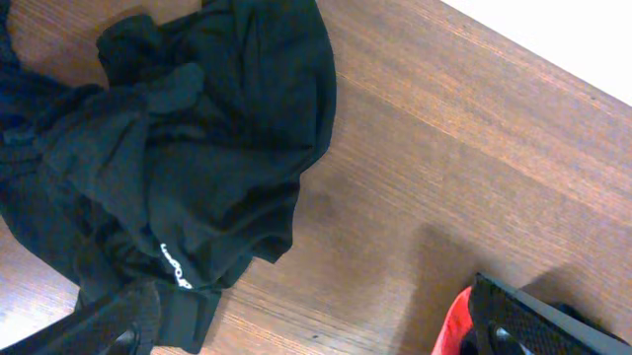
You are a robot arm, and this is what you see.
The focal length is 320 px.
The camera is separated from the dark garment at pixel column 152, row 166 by 23.9 centimetres.
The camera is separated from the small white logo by 27.3 centimetres.
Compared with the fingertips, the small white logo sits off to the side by 11.4 centimetres left.
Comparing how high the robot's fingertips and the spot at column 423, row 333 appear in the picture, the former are higher.
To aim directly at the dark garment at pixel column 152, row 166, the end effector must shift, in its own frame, down.
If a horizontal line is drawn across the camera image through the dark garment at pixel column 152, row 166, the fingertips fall below it.
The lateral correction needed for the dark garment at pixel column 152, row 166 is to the left.
